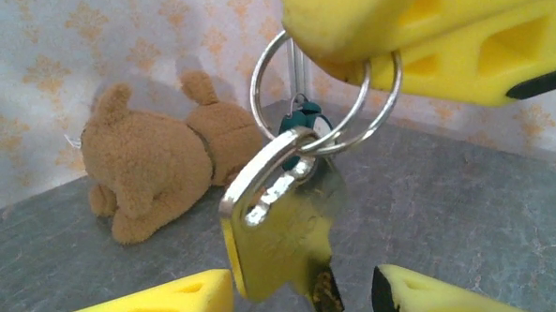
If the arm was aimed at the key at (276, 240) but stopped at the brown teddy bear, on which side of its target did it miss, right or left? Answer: Left
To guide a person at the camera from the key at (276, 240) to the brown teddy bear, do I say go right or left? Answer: Left
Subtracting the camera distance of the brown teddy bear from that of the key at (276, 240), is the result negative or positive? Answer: Negative
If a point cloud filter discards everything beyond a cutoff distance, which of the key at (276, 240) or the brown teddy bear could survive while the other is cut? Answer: The key
